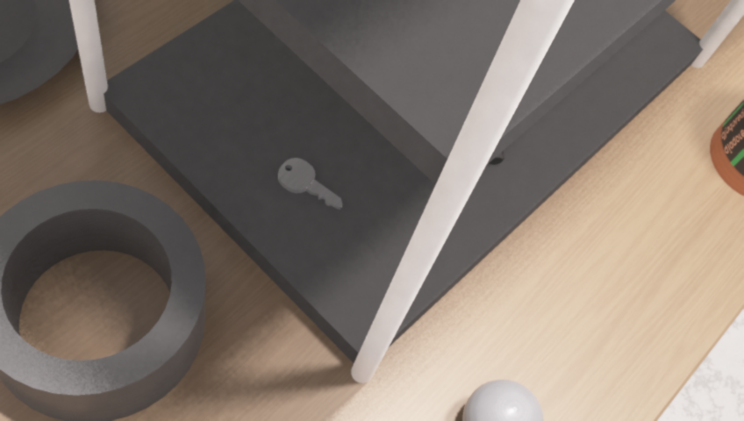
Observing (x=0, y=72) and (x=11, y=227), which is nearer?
(x=11, y=227)

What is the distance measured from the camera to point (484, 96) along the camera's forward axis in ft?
0.830

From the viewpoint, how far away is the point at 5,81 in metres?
0.510

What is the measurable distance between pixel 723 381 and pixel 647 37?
1.031 metres

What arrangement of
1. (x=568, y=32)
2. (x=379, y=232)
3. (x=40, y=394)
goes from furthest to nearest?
(x=379, y=232) > (x=40, y=394) > (x=568, y=32)

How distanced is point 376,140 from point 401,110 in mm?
223

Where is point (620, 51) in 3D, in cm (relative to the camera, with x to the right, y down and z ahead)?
(15.8, -10.1, 58.6)

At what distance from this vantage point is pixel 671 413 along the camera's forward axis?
4.699ft

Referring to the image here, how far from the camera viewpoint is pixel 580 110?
1.834 feet

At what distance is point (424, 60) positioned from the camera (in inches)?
12.33

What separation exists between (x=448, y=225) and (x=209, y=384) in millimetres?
199

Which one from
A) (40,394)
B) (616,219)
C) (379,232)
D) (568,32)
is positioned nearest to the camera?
(568,32)

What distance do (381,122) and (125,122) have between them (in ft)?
0.803

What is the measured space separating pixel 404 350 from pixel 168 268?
130 millimetres

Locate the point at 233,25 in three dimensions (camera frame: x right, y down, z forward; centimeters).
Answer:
(-8.2, -10.9, 54.6)

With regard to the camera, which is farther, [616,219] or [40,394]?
[616,219]

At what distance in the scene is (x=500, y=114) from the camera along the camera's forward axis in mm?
255

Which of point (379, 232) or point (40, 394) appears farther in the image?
point (379, 232)

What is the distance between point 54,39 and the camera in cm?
52.8

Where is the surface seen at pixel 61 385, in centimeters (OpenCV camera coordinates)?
(-13.6, 7.6, 40.4)

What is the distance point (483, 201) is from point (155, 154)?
184mm

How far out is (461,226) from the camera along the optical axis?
0.508 m

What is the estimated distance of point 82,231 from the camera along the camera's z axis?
463 millimetres
